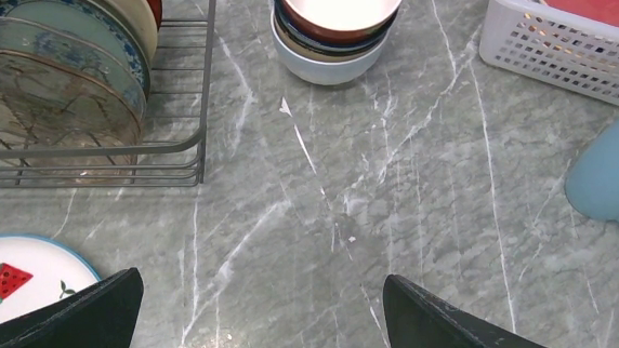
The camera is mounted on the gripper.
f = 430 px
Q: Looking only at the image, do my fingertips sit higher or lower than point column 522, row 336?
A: Higher
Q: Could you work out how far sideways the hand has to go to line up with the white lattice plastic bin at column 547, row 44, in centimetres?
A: Right by 26.1 cm
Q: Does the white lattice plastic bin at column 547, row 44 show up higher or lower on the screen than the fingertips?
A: Higher
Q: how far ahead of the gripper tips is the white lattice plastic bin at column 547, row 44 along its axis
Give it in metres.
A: Approximately 0.317 m
